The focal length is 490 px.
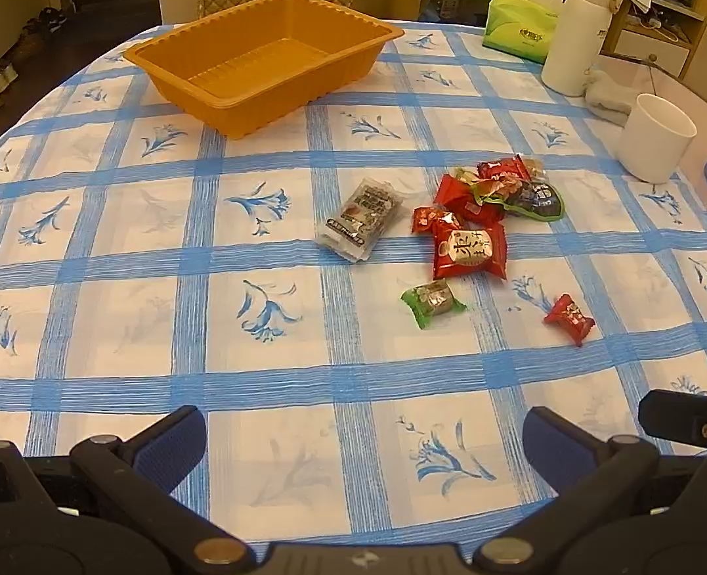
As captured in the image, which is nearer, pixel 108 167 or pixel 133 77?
pixel 108 167

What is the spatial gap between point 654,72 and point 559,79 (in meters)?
0.335

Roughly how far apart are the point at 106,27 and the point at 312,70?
265.2 centimetres

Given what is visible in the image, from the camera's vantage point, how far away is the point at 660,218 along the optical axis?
1.522 ft

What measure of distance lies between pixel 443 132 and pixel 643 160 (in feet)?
0.783

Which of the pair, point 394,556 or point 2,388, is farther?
point 2,388

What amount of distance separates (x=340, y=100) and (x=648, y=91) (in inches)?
21.49

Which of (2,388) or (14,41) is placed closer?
(2,388)

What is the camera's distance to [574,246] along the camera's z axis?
1.396 ft

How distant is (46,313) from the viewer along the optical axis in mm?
344

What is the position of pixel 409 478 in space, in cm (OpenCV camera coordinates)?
(3.5, 12.0, 29.2)

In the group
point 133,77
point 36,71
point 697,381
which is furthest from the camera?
point 36,71

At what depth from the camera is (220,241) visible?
0.399 metres

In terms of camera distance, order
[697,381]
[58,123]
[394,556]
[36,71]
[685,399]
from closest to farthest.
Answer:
[394,556] → [685,399] → [697,381] → [58,123] → [36,71]

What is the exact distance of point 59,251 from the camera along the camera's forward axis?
382mm

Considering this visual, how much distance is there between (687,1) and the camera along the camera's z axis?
3.404 feet

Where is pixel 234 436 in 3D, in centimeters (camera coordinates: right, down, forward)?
(-7.8, 9.6, 30.2)

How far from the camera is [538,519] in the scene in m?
0.066

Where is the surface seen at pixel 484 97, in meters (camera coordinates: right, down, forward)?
(0.165, -0.241, 0.574)

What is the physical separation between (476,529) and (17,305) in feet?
1.292

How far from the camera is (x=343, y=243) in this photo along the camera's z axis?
385 millimetres

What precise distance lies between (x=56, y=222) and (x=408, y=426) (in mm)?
365

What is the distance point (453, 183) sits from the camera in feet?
1.418
